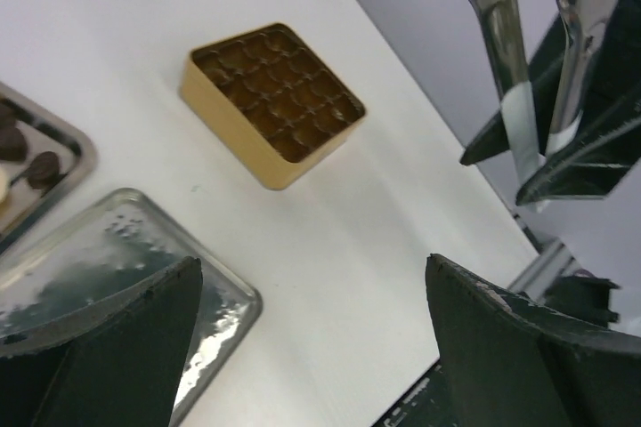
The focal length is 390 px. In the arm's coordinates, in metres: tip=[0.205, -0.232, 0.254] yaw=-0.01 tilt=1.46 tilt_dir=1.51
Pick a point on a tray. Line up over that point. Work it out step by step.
Tray: pixel (121, 240)
Where the gripper would land: (188, 369)
Gap right in the image ≈ -0.080 m
Gap up in the image ≈ 0.105 m
Image right, in the arm's axes = (cos(yaw), sin(yaw)) = (cos(-0.01), sin(-0.01)) = (1.000, -0.010)
Image up, in the arm's axes = (-sin(yaw), cos(yaw)) = (0.010, 1.000)
Move = gap right × image right + gap up × image up = -0.080 × (1.000, -0.010) + 0.105 × (0.010, 1.000) = (-0.079, 0.106) m
Target = tip + move = (0.205, -0.232) + (-0.079, 0.106) = (0.126, -0.126) m
Distance to move = √((-0.079)² + 0.106²) = 0.132 m
Already lined up (within 0.02 m)? 0.132 ≥ 0.02, so no
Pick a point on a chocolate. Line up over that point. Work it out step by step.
Chocolate: pixel (5, 146)
Where the gripper would land: (188, 369)
Gap right in the image ≈ -0.190 m
Gap up in the image ≈ 0.165 m
Image right, in the arm's axes = (cos(yaw), sin(yaw)) = (cos(-0.01), sin(-0.01)) = (1.000, -0.010)
Image up, in the arm's axes = (-sin(yaw), cos(yaw)) = (0.010, 1.000)
Move = gap right × image right + gap up × image up = -0.190 × (1.000, -0.010) + 0.165 × (0.010, 1.000) = (-0.188, 0.167) m
Target = tip + move = (0.205, -0.232) + (-0.188, 0.167) = (0.017, -0.065) m
Distance to move = √((-0.188)² + 0.167²) = 0.251 m
Already lined up (within 0.02 m)? 0.251 ≥ 0.02, so no
